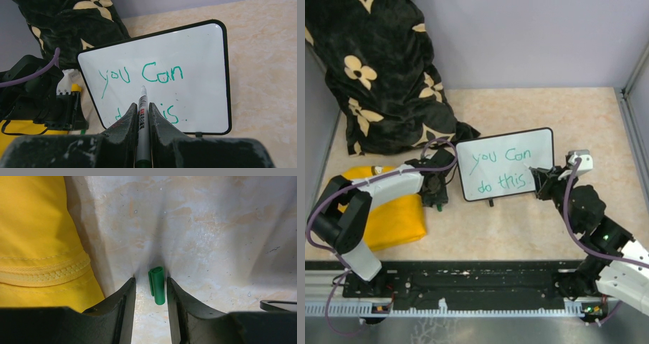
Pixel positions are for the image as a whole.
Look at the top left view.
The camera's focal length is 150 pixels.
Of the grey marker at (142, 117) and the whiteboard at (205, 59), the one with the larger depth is the whiteboard.
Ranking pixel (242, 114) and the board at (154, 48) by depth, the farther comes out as pixel (242, 114).
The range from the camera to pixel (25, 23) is 681 mm.
